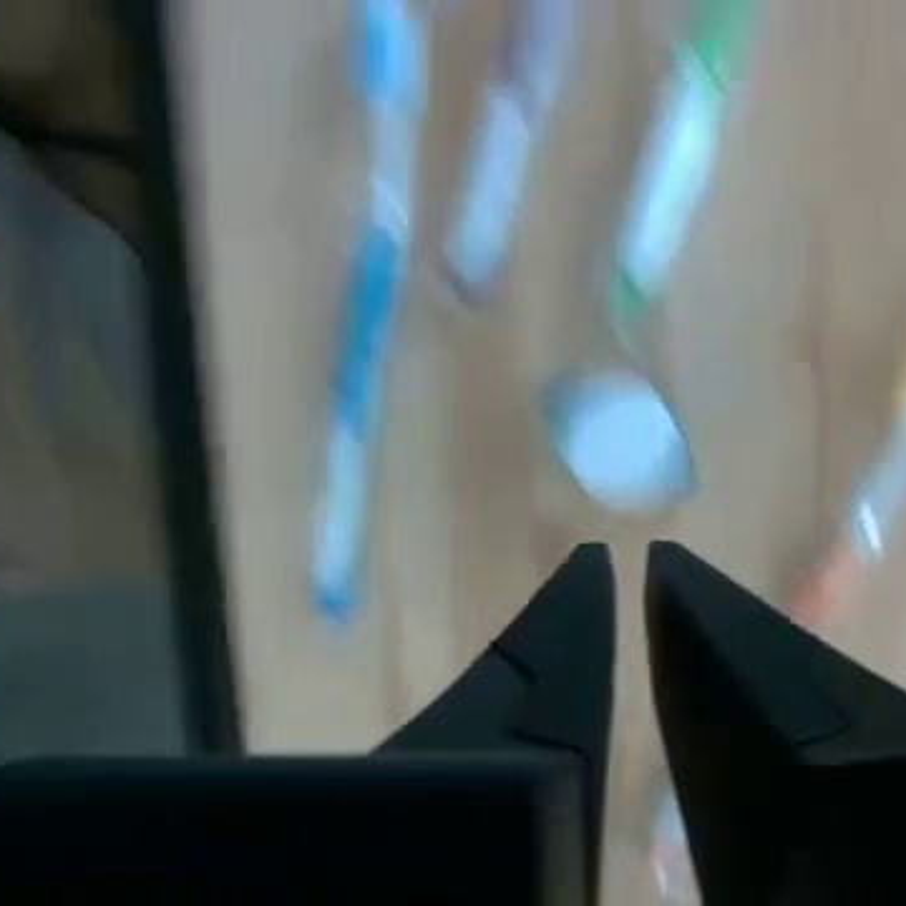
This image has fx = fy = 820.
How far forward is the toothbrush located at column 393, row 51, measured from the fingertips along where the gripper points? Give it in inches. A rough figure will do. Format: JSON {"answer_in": 7}
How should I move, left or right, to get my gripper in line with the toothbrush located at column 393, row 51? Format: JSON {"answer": "left"}
